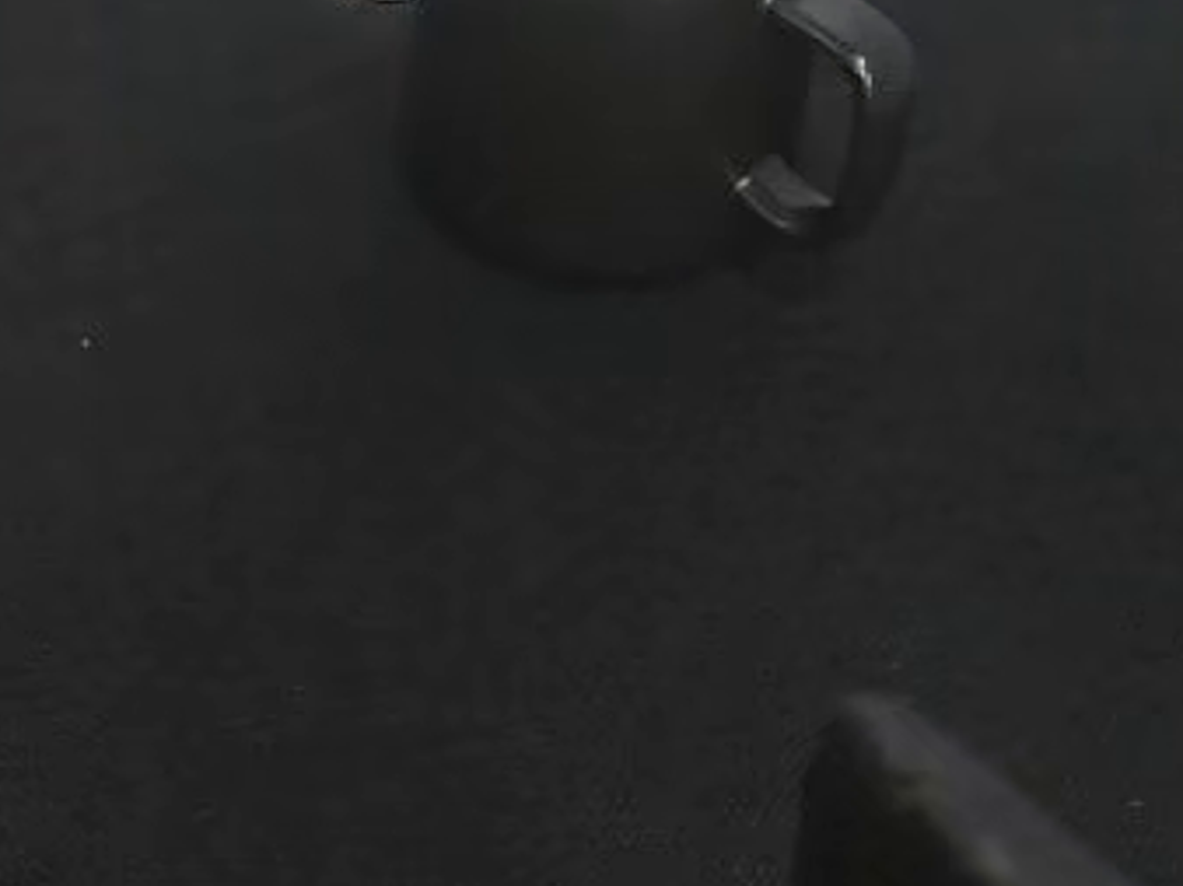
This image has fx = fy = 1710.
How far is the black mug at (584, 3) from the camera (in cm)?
32.6
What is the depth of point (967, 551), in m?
0.314
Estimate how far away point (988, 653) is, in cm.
30.2
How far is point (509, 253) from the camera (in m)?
0.355
